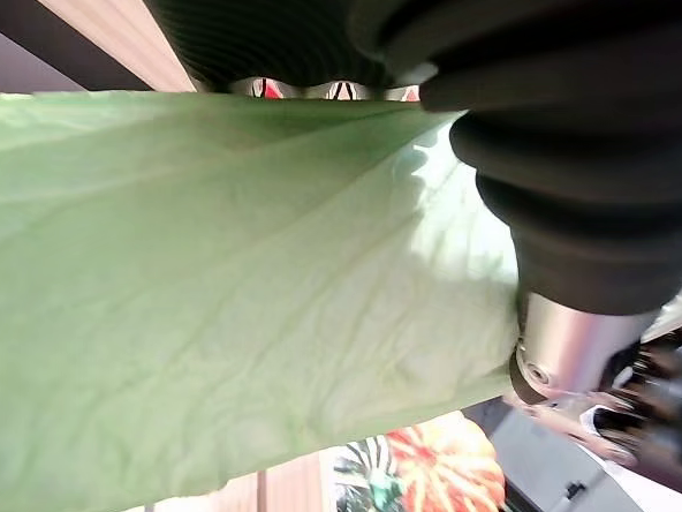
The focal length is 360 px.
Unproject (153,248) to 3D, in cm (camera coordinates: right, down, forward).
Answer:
(-5.0, -0.2, 9.7)

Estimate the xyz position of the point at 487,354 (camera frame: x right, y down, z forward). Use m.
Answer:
(0.040, 0.027, 0.098)

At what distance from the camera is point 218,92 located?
3.96 inches

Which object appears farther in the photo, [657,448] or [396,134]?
[657,448]

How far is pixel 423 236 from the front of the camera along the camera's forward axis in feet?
0.339

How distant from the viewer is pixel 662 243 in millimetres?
60

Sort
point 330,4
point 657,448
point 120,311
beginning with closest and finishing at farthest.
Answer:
point 330,4 < point 120,311 < point 657,448

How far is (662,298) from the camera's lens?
72 millimetres

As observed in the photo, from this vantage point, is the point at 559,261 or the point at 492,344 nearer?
the point at 559,261

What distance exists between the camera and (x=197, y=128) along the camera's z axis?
0.323 ft

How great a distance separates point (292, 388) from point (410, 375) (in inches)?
1.28

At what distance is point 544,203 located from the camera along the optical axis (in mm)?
66

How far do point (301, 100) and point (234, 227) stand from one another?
3.9 centimetres

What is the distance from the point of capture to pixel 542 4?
1.83 inches

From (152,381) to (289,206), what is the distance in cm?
5.7

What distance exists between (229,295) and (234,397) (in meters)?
0.027

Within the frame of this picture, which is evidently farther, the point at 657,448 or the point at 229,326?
the point at 657,448

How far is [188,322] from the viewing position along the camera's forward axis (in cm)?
9.3

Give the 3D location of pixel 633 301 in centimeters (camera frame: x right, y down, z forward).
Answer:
(5.8, 0.9, 7.2)

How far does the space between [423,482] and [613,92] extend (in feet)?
1.992

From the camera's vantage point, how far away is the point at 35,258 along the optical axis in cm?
9.2

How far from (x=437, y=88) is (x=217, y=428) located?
0.309 feet

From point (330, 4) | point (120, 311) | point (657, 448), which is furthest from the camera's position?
point (657, 448)
